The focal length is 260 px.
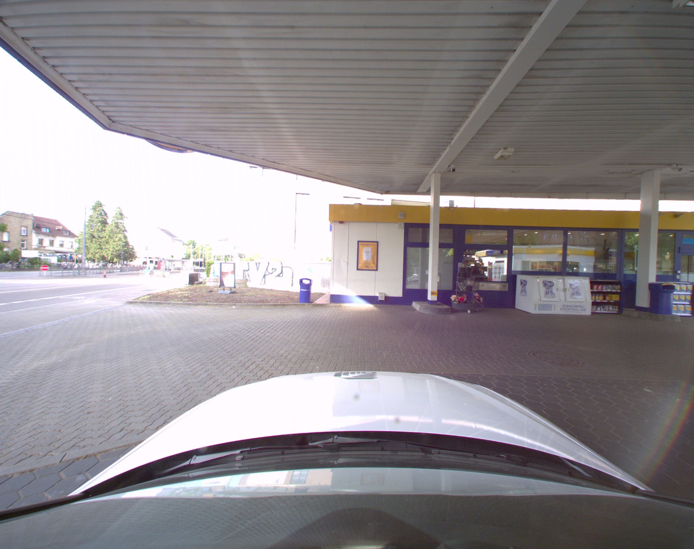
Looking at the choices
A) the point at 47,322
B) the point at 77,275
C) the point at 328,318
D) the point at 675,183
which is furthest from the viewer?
the point at 77,275

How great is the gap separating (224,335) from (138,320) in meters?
4.05

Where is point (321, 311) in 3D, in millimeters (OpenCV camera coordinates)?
(-970, 1222, 8383)

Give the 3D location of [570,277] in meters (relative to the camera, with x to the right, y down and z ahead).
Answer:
(6.97, 0.15, 8.29)

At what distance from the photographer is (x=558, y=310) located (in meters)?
8.25

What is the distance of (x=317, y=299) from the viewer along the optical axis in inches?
419

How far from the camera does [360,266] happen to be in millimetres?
9350

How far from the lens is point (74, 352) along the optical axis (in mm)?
4950

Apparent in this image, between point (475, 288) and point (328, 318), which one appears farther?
point (475, 288)

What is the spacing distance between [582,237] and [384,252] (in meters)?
8.96

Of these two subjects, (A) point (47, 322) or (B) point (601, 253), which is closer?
(A) point (47, 322)

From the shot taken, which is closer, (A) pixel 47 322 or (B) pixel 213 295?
(A) pixel 47 322

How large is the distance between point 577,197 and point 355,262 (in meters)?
9.53

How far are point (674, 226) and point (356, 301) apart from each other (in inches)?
440

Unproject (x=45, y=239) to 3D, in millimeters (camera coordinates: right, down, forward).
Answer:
(-76016, -8083, 64365)

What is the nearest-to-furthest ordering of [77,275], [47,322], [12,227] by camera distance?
1. [47,322]
2. [77,275]
3. [12,227]

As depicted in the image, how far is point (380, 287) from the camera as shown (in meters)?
9.38

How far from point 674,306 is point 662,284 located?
1432mm

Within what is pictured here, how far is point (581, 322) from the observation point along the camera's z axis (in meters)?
7.27

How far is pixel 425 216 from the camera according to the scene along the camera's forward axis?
916cm

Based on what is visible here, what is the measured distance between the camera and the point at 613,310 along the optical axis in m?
8.57

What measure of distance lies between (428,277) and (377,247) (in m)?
2.08

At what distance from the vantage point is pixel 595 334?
6.03m
